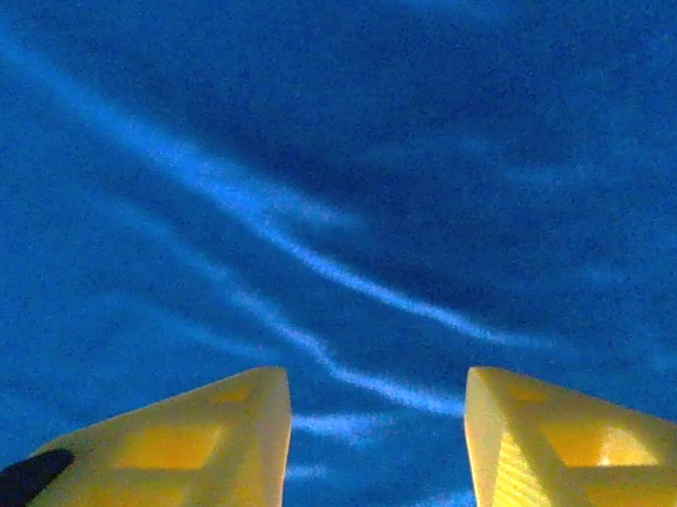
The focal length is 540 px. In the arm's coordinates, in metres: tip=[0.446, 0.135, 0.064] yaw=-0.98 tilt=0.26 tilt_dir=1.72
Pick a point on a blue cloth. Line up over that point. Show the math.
Blue cloth: at (339, 132)
Going straight down, the gripper lands at: (420, 262)
Offset right in the image ≈ -0.020 m
Offset up in the image ≈ 0.034 m
Image right, in the arm's axes = (cos(yaw), sin(yaw)) = (cos(-0.98), sin(-0.98)) = (0.557, -0.830)
Image up, in the arm's axes = (-sin(yaw), cos(yaw)) = (0.830, 0.557)
Move = offset right * image right + offset up * image up = -0.020 * (0.557, -0.830) + 0.034 * (0.830, 0.557) = (0.017, 0.036) m
Target = tip + move = (0.446, 0.135) + (0.017, 0.036) = (0.463, 0.171) m
Distance to move = sqrt(0.017^2 + 0.036^2) = 0.040 m
Already lined up (within 0.02 m)? 0.040 >= 0.02, so no
